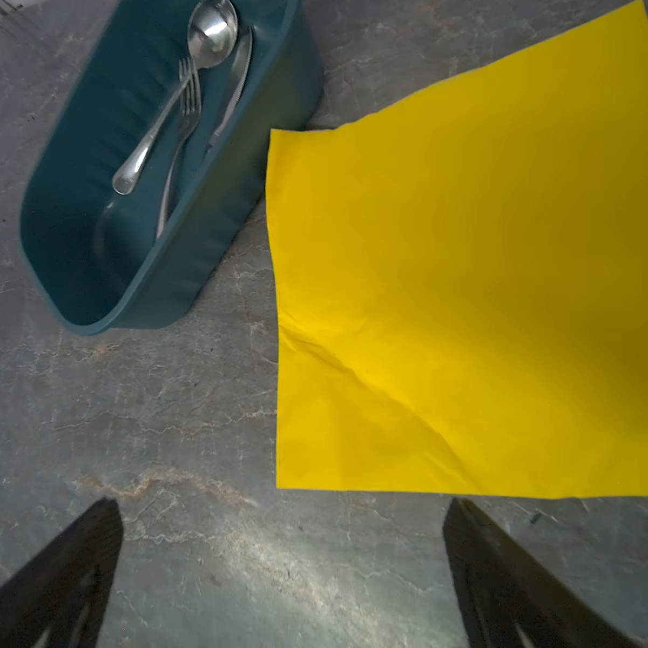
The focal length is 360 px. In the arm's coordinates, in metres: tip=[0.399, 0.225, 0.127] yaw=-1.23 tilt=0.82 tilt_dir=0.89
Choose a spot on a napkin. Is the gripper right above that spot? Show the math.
Napkin: at (515, 292)
Where the gripper would land: (381, 454)
Error right in the picture: about 0.068 m
Error up in the picture: about 0.072 m
Picture right, in the arm's axes = (cos(yaw), sin(yaw)) = (cos(-1.23), sin(-1.23)) = (0.334, -0.942)
Picture up, in the arm's axes = (-sin(yaw), cos(yaw)) = (0.942, 0.334)
Move = error right * picture right + error up * picture up = 0.068 * (0.334, -0.942) + 0.072 * (0.942, 0.334) = (0.091, -0.040) m
Target = tip + move = (0.399, 0.225) + (0.091, -0.040) = (0.490, 0.185) m
Length of the move = sqrt(0.091^2 + (-0.040)^2) = 0.099 m
Lined up (within 0.02 m)? 0.099 >= 0.02, so no
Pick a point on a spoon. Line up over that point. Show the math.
Spoon: at (212, 34)
Where the gripper would land: (381, 454)
Error right in the picture: about -0.112 m
Error up in the picture: about 0.292 m
Picture right, in the arm's axes = (cos(yaw), sin(yaw)) = (cos(-1.23), sin(-1.23)) = (0.334, -0.942)
Picture up, in the arm's axes = (-sin(yaw), cos(yaw)) = (0.942, 0.334)
Move = error right * picture right + error up * picture up = -0.112 * (0.334, -0.942) + 0.292 * (0.942, 0.334) = (0.238, 0.203) m
Target = tip + move = (0.399, 0.225) + (0.238, 0.203) = (0.637, 0.428) m
Length of the move = sqrt(0.238^2 + 0.203^2) = 0.313 m
Lined up before moving (within 0.02 m)? 0.313 >= 0.02, so no
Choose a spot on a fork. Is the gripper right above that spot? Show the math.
Fork: at (187, 112)
Where the gripper would land: (381, 454)
Error right in the picture: about -0.149 m
Error up in the picture: about 0.250 m
Picture right, in the arm's axes = (cos(yaw), sin(yaw)) = (cos(-1.23), sin(-1.23)) = (0.334, -0.942)
Picture up, in the arm's axes = (-sin(yaw), cos(yaw)) = (0.942, 0.334)
Move = error right * picture right + error up * picture up = -0.149 * (0.334, -0.942) + 0.250 * (0.942, 0.334) = (0.186, 0.224) m
Target = tip + move = (0.399, 0.225) + (0.186, 0.224) = (0.585, 0.449) m
Length of the move = sqrt(0.186^2 + 0.224^2) = 0.291 m
Lined up (within 0.02 m)? 0.291 >= 0.02, so no
